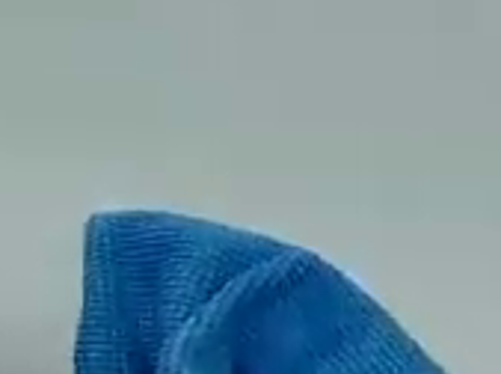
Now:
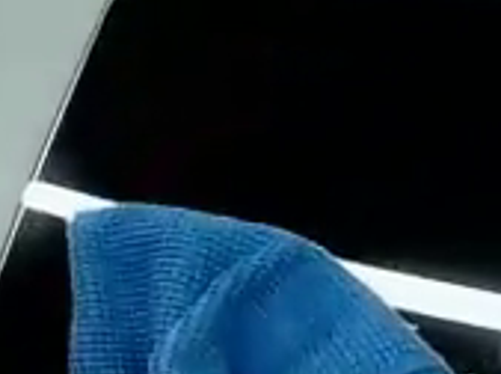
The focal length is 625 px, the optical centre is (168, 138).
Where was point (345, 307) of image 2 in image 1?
moved
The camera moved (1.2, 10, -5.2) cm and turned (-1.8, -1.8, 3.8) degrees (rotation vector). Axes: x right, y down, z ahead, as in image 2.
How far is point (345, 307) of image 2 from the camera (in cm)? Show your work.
In image 1: it moved, so can't triangulate
Depth by eye ≈ 11.4 cm
